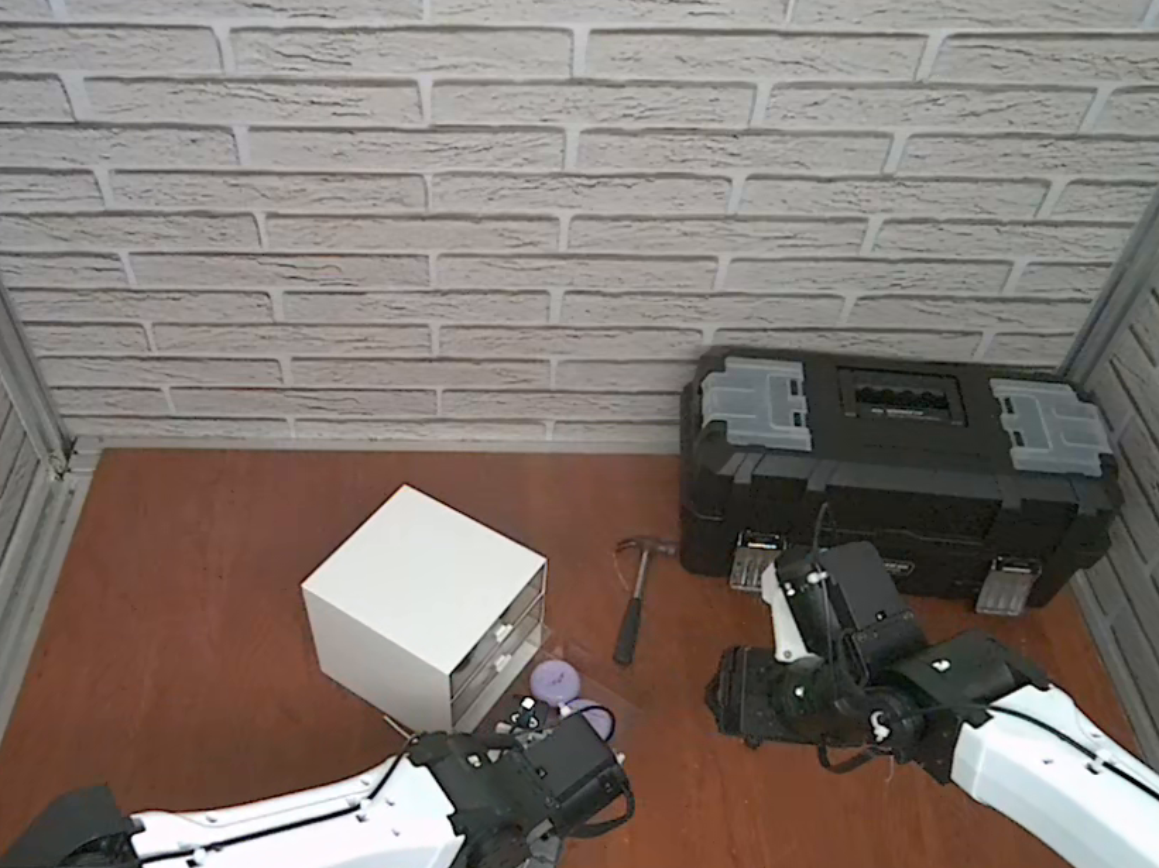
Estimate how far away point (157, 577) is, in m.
1.10
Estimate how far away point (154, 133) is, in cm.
95.9
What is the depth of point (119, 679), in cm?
102.6
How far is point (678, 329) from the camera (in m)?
1.14
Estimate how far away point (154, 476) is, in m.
1.21
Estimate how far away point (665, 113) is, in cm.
94.5
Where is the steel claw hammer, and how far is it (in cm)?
(645, 548), 112.0 cm
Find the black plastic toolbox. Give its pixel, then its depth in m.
(806, 466), 0.980 m
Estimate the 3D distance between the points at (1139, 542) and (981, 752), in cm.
67.8
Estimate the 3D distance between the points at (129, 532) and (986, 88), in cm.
96.9
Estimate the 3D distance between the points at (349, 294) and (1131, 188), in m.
0.79
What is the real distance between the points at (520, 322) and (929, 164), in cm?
43.2
